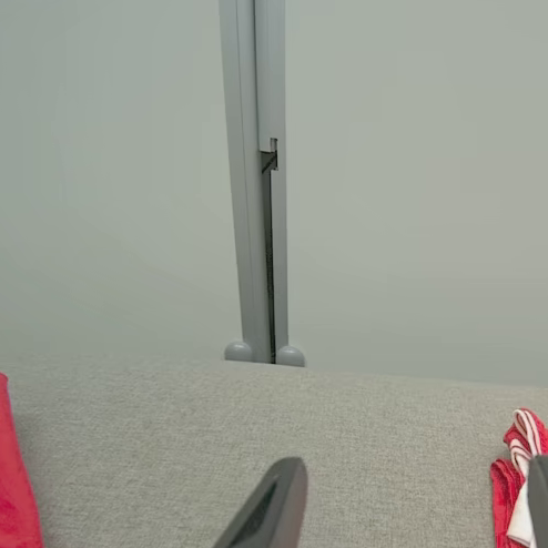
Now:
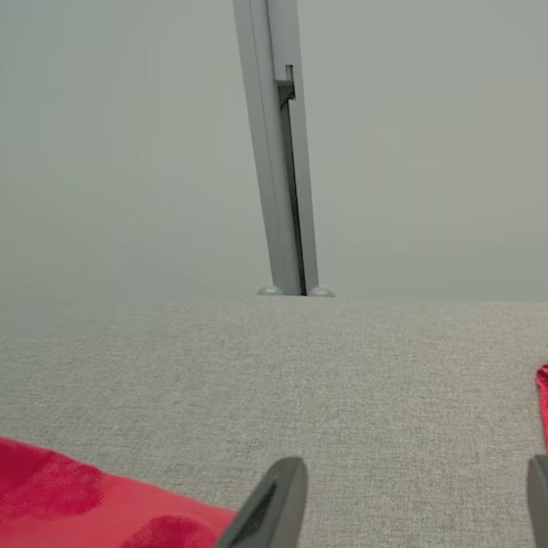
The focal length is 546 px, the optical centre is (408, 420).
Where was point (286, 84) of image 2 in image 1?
[269, 153]
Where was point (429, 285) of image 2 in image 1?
[397, 351]
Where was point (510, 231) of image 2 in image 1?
[477, 306]
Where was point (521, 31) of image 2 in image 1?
[495, 126]
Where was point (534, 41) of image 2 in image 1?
[506, 136]
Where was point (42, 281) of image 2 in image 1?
[6, 321]
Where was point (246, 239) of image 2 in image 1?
[219, 295]
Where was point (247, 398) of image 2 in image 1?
[204, 480]
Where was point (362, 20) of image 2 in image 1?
[346, 104]
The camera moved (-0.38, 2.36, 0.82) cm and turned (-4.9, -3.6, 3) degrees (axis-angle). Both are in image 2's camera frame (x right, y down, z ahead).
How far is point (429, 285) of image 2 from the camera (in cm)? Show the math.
Match in image 1: (397, 351)
Lens distortion: small
Corrected for the turn = (397, 351) rotated by (4.9, 3.6, -3) degrees = (427, 303)
Disparity in y = 303 - 285 = 18 px
Pixels from centre = 303 - 420 = -117 px
Depth = (focal length * move down - pixels from centre * move ahead) / disparity = (546 * 2.36 - (-117) * 0.82) / 18 = (1288.56 - (-95.94)) / 18 = 1384.5 / 18 = 76.9 cm
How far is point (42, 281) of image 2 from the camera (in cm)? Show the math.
Match in image 1: (6, 321)
Lens distortion: too large to triangulate
Depth by eye ≈ 77.4 cm
